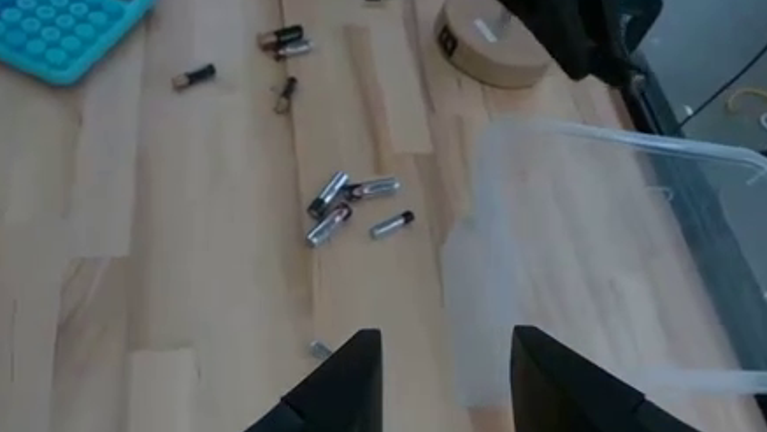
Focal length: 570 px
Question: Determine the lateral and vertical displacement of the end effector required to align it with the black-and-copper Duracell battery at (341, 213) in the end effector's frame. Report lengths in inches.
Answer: left: 1.8 inches, then down: 3.4 inches

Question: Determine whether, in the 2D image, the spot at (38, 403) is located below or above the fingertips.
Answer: below

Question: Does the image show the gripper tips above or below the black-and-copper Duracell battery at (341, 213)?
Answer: below

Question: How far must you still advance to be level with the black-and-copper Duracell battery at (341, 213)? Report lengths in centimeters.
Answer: ~37.8 centimeters

